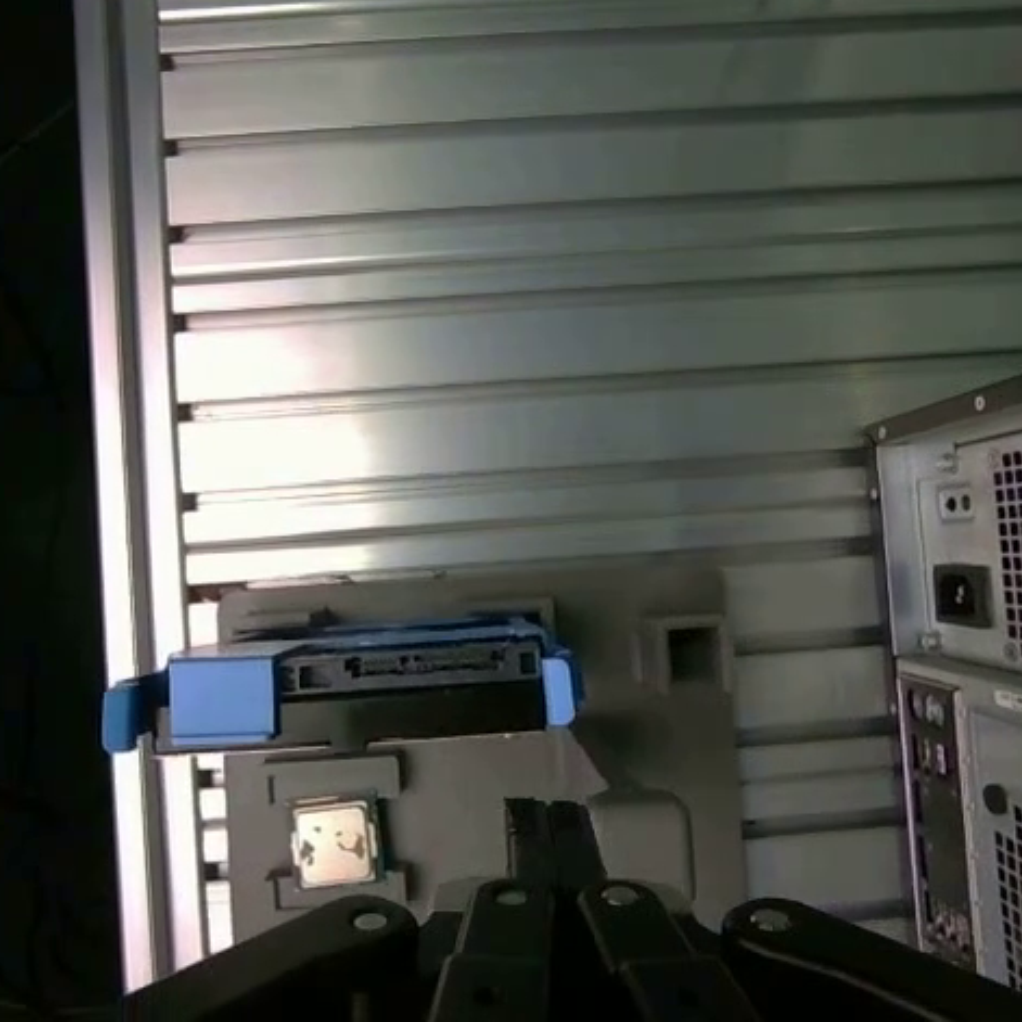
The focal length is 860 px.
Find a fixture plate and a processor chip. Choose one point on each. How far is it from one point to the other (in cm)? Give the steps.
Fixture plate: at (665, 741), depth ~ 36.7 cm
Processor chip: at (333, 842), depth ~ 34.7 cm
Gap across the image ~ 14.3 cm
Depth gap = 36.7 - 34.7 = 2.0 cm
Straight-line distance = sqrt(gap across the image**2 + depth gap**2) = sqrt(14.3**2 + 2.0**2) = 14.4 cm
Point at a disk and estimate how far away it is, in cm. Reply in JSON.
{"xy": [350, 680], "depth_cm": 21.7}
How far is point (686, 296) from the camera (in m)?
0.382
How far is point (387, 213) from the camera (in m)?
0.381
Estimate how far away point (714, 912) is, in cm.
36.3
